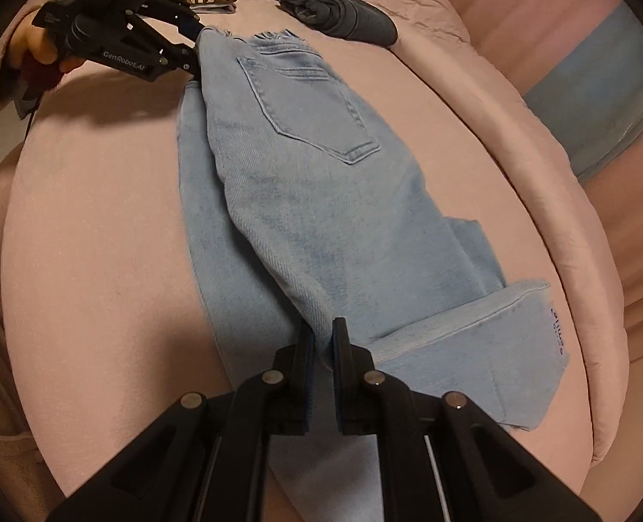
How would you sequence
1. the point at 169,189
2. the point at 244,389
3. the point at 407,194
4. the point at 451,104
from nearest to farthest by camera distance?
1. the point at 244,389
2. the point at 169,189
3. the point at 407,194
4. the point at 451,104

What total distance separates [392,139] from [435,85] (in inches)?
14.67

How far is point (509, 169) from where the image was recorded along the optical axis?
1.221 ft

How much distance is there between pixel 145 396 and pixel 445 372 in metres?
0.176

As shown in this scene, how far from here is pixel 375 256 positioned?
6.42 inches

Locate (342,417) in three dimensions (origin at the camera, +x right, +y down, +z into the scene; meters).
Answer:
(0.006, 0.045, 0.067)

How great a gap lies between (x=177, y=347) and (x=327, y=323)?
0.071m

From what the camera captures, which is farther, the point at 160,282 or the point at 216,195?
the point at 216,195

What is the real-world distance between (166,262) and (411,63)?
0.606 m

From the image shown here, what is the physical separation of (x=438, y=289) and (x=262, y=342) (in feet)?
0.419

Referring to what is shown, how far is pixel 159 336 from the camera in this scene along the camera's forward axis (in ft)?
0.337

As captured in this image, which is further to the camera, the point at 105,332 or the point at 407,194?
the point at 407,194

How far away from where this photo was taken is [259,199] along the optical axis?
0.439ft

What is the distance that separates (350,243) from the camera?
0.512 feet

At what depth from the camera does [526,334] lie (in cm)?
21.6

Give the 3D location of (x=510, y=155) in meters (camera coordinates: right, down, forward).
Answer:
(0.344, -0.193, 0.361)

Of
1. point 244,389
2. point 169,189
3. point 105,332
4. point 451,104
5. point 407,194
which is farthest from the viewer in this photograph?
point 451,104

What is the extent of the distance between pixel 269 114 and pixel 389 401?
173mm

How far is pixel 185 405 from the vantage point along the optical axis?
6.1 cm

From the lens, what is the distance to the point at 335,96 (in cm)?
19.3

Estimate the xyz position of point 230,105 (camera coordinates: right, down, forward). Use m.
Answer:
(-0.059, -0.100, 0.142)

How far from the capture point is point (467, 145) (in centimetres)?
36.1

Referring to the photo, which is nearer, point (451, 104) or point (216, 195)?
point (216, 195)
